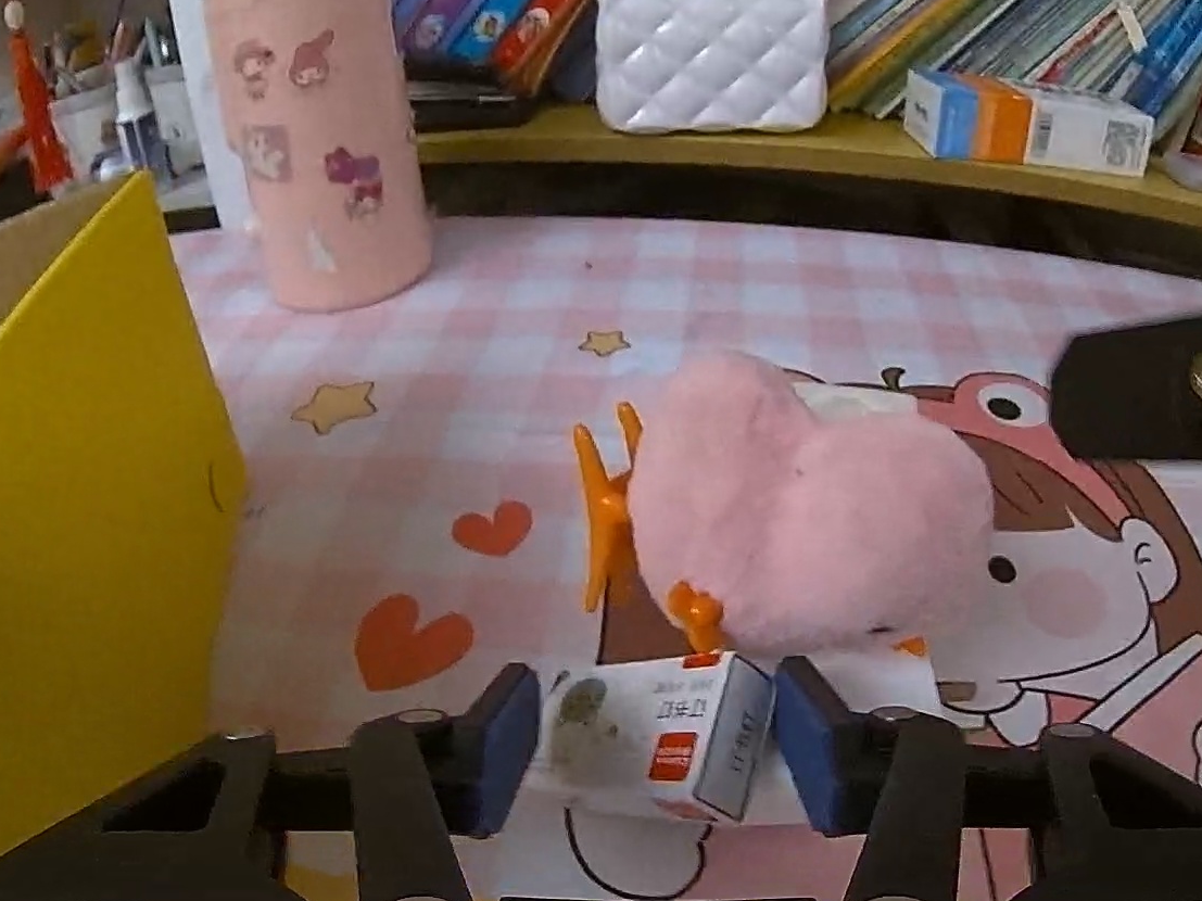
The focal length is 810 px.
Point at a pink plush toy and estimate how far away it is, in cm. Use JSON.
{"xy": [780, 531], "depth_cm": 14.9}
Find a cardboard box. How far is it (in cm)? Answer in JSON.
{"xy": [642, 737], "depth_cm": 14.7}
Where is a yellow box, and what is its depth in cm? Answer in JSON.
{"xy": [8, 566], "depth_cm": 10.9}
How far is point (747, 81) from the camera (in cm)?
38.4
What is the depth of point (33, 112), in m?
0.368
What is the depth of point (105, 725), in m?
0.133
